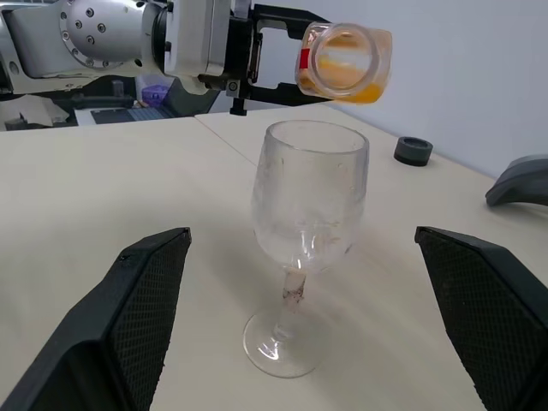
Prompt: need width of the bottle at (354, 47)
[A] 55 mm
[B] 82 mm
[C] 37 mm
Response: A

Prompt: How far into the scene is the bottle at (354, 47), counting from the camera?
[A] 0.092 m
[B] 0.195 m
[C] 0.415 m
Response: B

